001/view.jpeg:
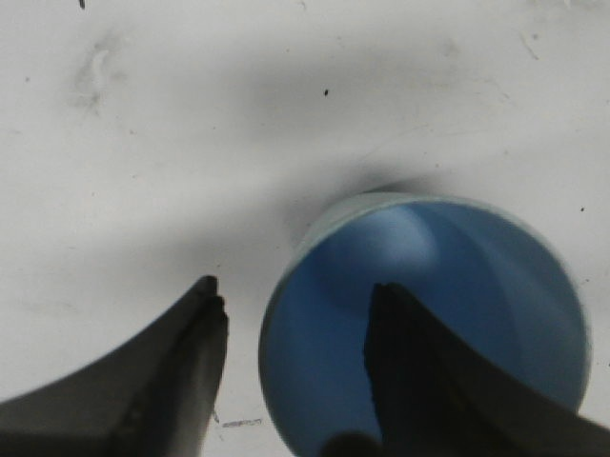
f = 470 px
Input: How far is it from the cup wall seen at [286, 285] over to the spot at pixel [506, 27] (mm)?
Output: ~125 mm
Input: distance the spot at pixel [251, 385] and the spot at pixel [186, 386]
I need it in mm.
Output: ~110 mm
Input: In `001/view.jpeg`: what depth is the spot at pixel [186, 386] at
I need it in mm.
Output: ~91 mm
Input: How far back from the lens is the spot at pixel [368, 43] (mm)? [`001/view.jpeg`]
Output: ~175 mm
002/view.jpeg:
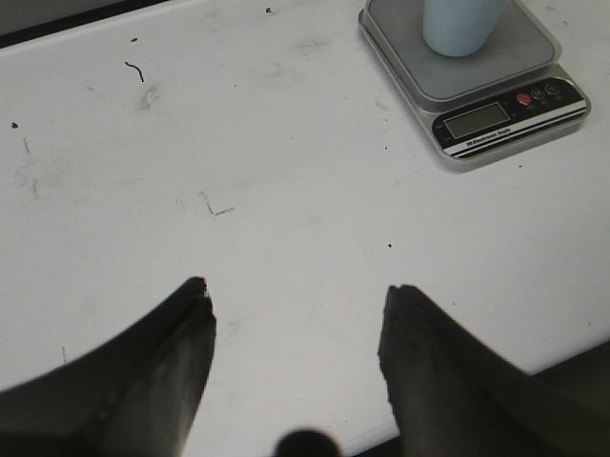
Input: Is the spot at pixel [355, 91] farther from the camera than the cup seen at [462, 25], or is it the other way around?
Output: The spot at pixel [355, 91]
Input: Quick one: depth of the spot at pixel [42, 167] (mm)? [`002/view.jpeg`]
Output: ~428 mm
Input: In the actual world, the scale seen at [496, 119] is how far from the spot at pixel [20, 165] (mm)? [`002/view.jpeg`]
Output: ~428 mm
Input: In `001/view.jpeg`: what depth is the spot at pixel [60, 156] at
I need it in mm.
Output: ~179 mm
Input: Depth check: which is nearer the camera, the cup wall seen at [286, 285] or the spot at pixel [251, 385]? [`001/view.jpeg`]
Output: The cup wall seen at [286, 285]
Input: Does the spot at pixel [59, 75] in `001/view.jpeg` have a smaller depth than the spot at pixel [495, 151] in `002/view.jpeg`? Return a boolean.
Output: True
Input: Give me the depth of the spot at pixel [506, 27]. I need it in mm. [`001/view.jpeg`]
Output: ~175 mm
